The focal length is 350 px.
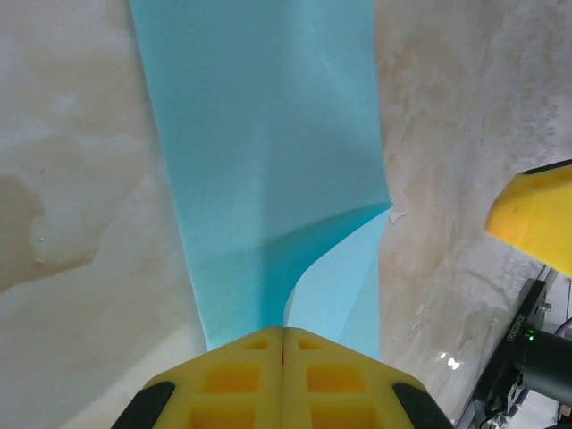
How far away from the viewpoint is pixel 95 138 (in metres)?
0.079

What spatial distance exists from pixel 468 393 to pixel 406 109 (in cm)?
27.2

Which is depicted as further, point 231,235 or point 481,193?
point 481,193

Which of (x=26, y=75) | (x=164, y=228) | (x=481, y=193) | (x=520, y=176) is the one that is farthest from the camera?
(x=481, y=193)

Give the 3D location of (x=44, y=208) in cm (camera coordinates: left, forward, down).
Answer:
(5.1, 7.5, -0.2)

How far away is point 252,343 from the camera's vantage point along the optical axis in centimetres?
8.2

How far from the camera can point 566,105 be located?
1.287 feet

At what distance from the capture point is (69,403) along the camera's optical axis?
8.4 cm

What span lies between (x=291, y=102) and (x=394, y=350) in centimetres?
15.0

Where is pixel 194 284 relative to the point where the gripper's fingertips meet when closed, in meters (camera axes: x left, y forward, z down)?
(0.026, 0.009, -0.015)

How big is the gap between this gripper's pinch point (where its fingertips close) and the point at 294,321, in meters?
0.042

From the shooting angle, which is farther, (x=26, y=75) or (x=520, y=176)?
(x=520, y=176)

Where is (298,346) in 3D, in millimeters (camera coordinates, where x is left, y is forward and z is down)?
(-4, 80, 30)

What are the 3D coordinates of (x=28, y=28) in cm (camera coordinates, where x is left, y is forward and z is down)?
(5.0, 6.8, -3.7)

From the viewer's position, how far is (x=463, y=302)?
26.0 centimetres

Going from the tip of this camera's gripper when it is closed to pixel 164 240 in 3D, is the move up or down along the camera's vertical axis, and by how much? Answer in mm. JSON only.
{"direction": "up", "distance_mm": 28}

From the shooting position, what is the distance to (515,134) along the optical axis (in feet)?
0.932

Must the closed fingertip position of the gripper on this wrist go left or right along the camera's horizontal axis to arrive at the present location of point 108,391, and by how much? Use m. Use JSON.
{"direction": "left", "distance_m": 0.045}

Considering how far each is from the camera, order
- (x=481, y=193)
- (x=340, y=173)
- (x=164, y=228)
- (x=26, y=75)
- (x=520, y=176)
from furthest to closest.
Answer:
1. (x=481, y=193)
2. (x=520, y=176)
3. (x=340, y=173)
4. (x=164, y=228)
5. (x=26, y=75)

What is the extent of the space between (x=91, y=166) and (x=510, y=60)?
0.954ft

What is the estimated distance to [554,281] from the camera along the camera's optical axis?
0.494m

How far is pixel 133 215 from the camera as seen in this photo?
88mm

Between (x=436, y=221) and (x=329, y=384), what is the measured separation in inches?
6.34

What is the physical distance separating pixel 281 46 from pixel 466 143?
0.524ft

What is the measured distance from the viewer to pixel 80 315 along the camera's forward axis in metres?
0.083

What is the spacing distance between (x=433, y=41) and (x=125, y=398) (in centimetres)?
19.7

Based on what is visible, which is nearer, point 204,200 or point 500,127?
point 204,200
